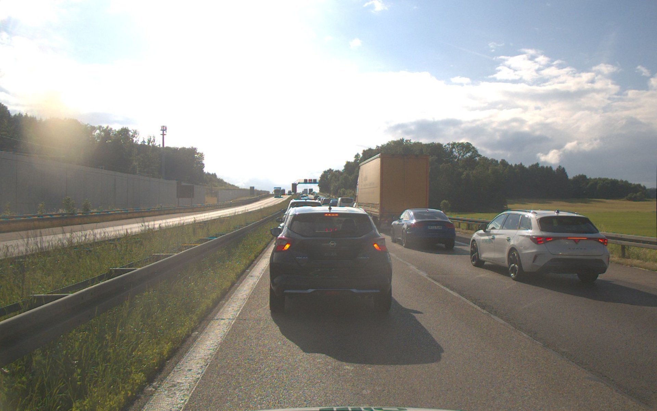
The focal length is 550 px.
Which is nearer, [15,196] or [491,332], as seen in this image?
[491,332]

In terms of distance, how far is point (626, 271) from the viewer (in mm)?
13503

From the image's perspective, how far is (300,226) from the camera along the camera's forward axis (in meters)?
7.53

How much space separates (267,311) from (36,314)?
416cm

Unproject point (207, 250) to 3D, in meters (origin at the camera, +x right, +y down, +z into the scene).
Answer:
(-2.57, 0.95, 11.26)

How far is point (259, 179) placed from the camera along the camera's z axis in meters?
7.59

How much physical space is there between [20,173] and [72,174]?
1071cm

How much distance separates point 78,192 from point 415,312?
60114 millimetres

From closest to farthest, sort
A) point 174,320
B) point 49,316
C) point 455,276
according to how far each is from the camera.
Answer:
point 49,316 → point 174,320 → point 455,276

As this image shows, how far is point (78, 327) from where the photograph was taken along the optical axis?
4.73 m

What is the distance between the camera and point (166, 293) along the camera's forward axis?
7.47 metres

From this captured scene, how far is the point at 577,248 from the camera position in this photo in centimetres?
1074

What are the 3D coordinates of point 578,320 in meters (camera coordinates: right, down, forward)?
(3.30, 1.53, 7.46)

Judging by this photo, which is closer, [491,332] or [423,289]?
[491,332]

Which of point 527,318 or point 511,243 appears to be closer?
point 527,318

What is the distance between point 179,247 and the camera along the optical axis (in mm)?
10501

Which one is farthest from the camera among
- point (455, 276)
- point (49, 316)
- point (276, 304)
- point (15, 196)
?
point (15, 196)

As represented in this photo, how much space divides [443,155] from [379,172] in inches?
134

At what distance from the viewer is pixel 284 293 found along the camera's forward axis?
7.54m

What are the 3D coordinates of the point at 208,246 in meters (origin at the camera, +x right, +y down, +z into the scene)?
(-2.50, 0.84, 10.99)

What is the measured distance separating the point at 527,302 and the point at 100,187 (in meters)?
66.4

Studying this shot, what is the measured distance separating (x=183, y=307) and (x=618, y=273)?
1044cm

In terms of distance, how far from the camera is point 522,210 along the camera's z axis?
40.1ft
